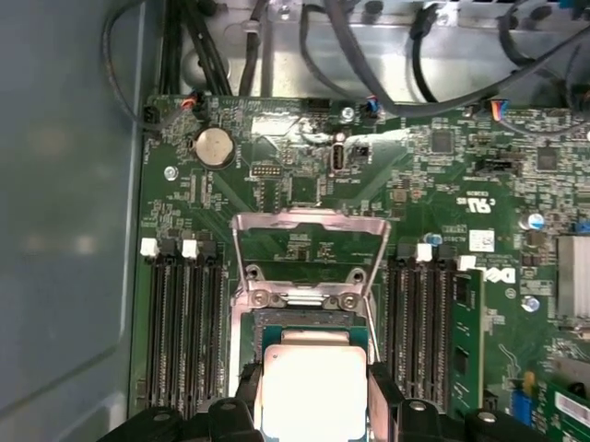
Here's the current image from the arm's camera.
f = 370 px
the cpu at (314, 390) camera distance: 15 cm
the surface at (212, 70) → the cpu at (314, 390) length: 18 cm
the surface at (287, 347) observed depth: 15 cm
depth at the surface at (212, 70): 21 cm
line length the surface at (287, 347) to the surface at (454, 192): 12 cm
